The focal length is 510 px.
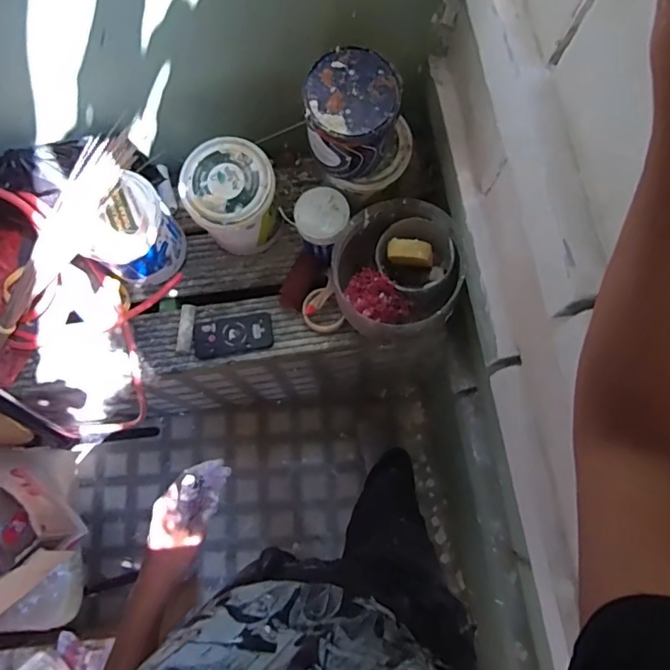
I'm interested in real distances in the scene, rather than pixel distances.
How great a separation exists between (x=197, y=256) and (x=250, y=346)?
24.9 centimetres

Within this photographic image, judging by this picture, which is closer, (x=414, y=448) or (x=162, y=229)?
(x=162, y=229)

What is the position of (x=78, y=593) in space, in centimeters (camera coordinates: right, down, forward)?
(-50.4, 50.9, 100.6)

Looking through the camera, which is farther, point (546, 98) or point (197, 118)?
point (197, 118)

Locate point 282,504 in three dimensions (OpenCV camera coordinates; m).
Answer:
(-0.154, 0.501, 1.512)

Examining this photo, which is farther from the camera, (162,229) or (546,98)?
(162,229)

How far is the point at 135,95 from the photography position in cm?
94.4

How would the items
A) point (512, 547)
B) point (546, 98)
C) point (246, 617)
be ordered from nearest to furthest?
point (246, 617) < point (546, 98) < point (512, 547)

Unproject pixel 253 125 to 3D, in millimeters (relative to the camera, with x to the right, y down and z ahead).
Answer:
(-174, -446, 1085)

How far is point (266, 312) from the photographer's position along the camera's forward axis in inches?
43.48

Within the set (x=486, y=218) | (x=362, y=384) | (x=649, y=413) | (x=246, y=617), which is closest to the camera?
(x=649, y=413)

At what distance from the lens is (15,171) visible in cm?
96.4

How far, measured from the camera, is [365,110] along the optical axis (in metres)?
0.805

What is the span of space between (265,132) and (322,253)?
0.298 m

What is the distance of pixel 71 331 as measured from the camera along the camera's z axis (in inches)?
44.08

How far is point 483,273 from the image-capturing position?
849 mm

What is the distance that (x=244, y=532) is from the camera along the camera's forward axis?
1.470m

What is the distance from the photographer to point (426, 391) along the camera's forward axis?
1592mm

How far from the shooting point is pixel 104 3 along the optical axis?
0.766 m

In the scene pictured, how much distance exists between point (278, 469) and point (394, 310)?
0.769 m

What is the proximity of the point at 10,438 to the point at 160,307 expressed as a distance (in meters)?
0.394

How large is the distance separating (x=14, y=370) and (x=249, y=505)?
731 mm

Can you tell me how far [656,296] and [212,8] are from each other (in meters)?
0.803
